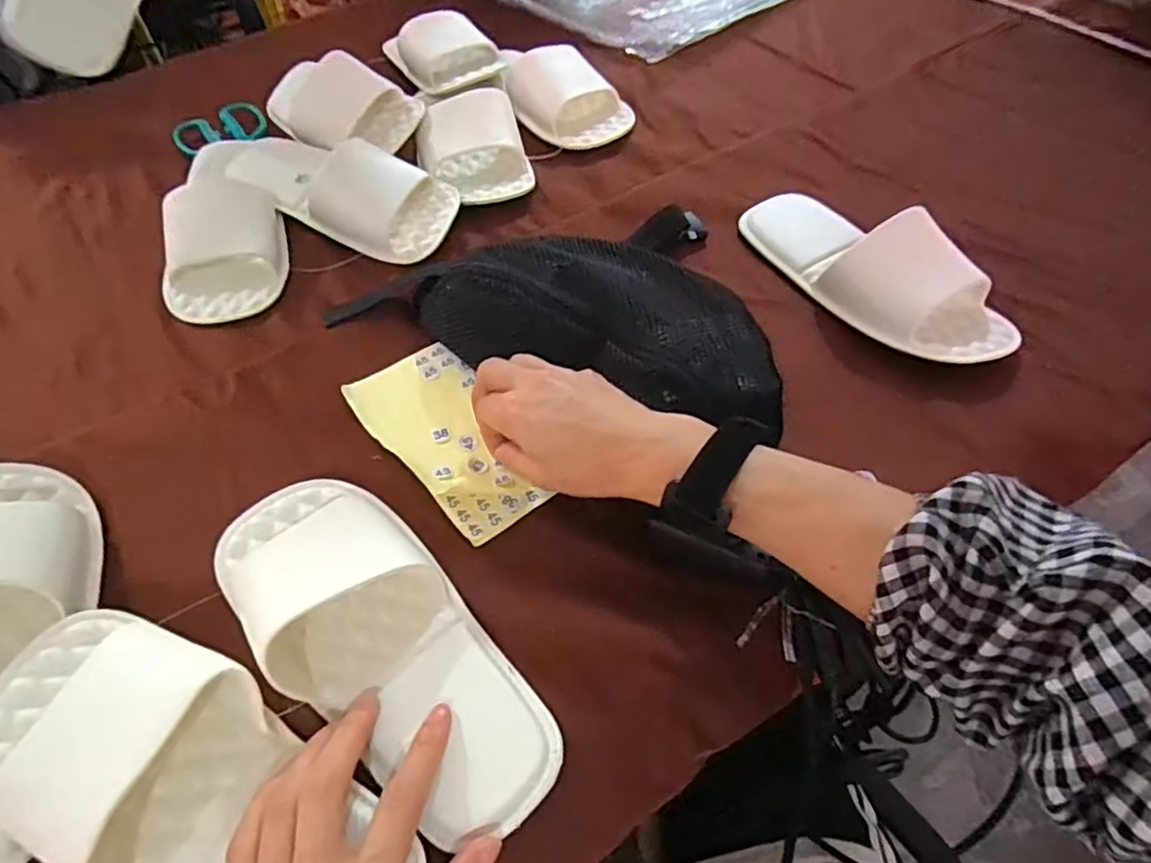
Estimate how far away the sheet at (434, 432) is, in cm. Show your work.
Edges: (393, 363), (508, 528)
Actual span across the line of sight ≈ 13.7 cm
Span in pixels = √((508 - 393)² + (528 - 363)²) = 201 px
Focal length ≈ 660 px
Depth = focal length × actual span / span in pixels = 660 × 13.7 / 201 = 45.0 cm
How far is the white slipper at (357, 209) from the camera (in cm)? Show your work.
Edges: (242, 142), (441, 242)
Actual span across the line of sight ≈ 20.1 cm
Span in pixels = √((441 - 242)² + (242 - 142)²) = 223 px
Depth = focal length × actual span / span in pixels = 660 × 20.1 / 223 = 59.5 cm
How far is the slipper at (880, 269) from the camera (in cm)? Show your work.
Edges: (782, 193), (1003, 358)
Actual span across the line of sight ≈ 21.3 cm
Span in pixels = √((1003 - 782)² + (358 - 193)²) = 276 px
Depth = focal length × actual span / span in pixels = 660 × 21.3 / 276 = 50.9 cm
